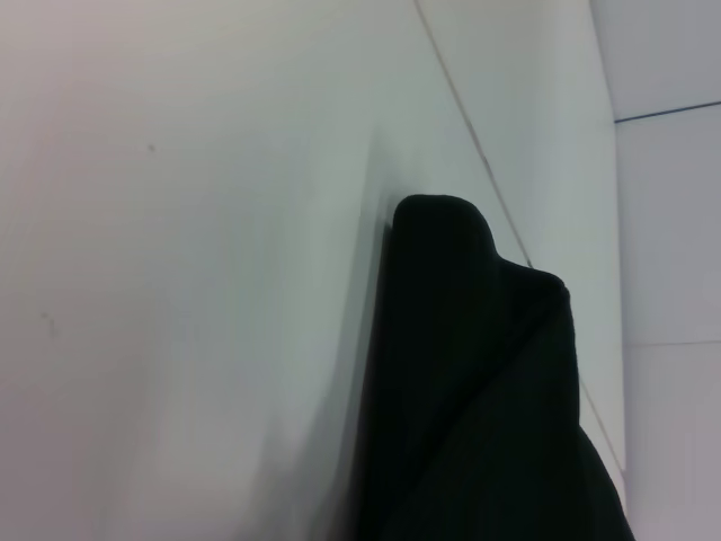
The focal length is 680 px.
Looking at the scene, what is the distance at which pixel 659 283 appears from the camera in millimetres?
949

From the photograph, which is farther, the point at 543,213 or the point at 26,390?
the point at 543,213

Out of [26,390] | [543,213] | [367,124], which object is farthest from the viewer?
[543,213]

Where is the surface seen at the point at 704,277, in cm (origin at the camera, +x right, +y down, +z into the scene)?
(47.1, 0.5, 92.7)

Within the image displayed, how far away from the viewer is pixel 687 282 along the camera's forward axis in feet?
3.062

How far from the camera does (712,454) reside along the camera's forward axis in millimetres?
821

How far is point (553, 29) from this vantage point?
645 millimetres

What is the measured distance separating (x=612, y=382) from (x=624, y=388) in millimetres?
113

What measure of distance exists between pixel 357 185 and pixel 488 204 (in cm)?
17.4

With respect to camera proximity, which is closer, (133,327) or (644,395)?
(133,327)

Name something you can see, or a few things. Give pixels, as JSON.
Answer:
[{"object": "shirt", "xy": [472, 396]}]

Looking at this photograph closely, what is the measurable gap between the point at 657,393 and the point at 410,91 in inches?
28.45

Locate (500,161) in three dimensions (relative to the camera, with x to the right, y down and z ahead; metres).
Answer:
(0.093, -0.071, 0.433)

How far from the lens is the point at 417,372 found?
0.230 metres

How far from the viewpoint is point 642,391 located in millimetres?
890

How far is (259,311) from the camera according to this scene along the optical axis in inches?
7.07

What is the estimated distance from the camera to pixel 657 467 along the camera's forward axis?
2.751ft

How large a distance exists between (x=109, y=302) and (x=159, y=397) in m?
0.023
